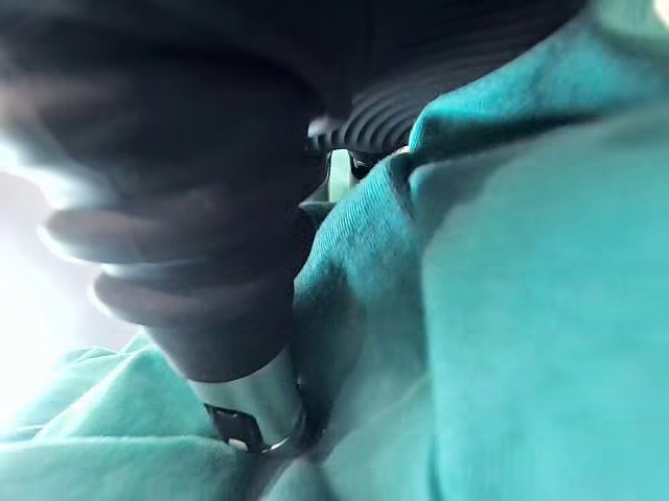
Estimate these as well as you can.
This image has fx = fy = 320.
**Question:** What's the camera's distance to the spot at [400, 433]? Roughly is fine. Don't use digits.
**Answer:** Sixty millimetres

**Question:** What's the camera's distance to the teal cloth at [522, 314]? Roughly is fine. Don't use digits.
**Answer:** Forty-nine millimetres

**Question:** What's the camera's distance to the spot at [169, 346]? Roughly is fine. Don't use digits.
**Answer:** Sixty-three millimetres

